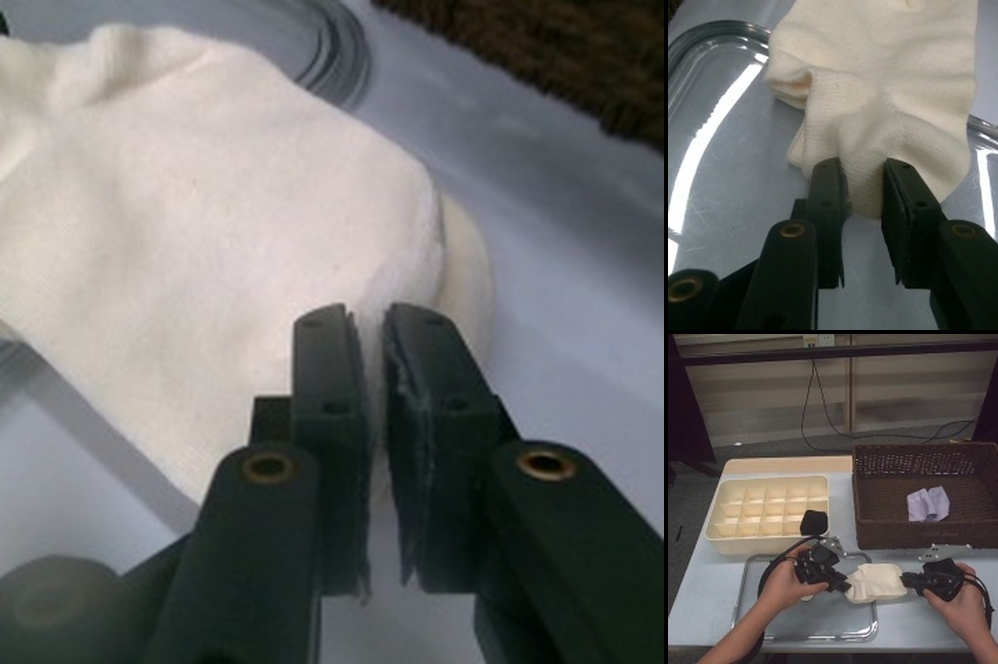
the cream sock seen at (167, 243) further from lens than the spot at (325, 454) yes
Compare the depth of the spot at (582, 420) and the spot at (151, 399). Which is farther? spot at (582, 420)
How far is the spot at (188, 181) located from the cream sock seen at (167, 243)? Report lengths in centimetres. 1.3
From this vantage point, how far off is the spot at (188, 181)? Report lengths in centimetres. 12.0
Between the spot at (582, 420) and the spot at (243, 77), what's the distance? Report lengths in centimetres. 9.9
